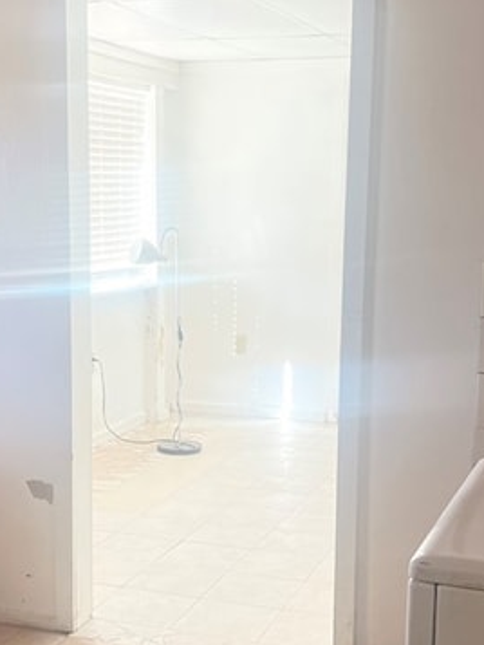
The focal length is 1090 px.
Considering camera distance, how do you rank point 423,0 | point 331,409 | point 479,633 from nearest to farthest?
point 479,633
point 423,0
point 331,409

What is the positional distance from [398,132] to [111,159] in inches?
128

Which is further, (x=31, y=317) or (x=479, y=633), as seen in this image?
(x=31, y=317)

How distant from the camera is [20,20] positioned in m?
3.39

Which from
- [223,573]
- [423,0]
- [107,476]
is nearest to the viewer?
[423,0]

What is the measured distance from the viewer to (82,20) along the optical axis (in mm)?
3457

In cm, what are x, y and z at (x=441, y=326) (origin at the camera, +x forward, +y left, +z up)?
(308, -56, -1)

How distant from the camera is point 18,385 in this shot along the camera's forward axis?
3.54 meters

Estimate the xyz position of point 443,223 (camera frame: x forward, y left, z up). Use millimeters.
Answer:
(3052, -558, 274)

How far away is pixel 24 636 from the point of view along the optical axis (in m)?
3.55

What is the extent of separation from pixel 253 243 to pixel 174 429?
48.9 inches

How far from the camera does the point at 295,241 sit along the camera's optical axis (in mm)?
6639

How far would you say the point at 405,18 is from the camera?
119 inches

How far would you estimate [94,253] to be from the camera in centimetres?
588

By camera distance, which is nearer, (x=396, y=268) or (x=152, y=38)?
(x=396, y=268)

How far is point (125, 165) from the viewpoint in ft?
20.6

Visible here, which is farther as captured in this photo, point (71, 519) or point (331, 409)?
point (331, 409)

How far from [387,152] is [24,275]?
123cm

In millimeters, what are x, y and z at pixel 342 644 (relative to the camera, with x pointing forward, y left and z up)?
(3269, -303, -975)

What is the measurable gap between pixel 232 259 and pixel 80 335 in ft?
10.7

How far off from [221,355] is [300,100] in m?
1.62

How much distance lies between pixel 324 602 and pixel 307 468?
5.83 ft

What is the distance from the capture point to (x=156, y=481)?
539 centimetres
